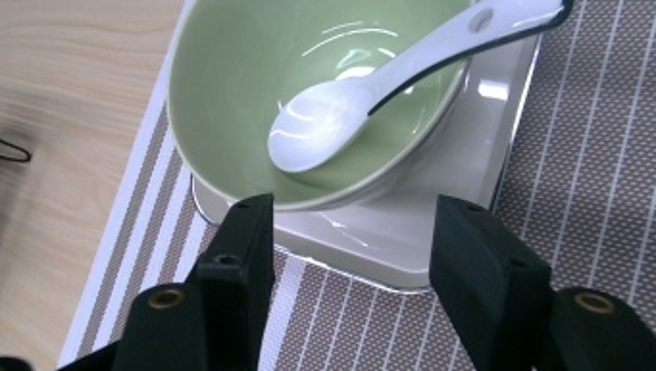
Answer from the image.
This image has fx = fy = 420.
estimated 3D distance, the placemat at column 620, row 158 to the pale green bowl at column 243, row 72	16.0 centimeters.
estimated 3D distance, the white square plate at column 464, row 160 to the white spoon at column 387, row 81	5.6 centimeters.
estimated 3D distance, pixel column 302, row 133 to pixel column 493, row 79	8.6 centimeters.
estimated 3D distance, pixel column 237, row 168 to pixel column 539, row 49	13.1 centimeters.
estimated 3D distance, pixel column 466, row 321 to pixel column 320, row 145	11.2 centimeters.
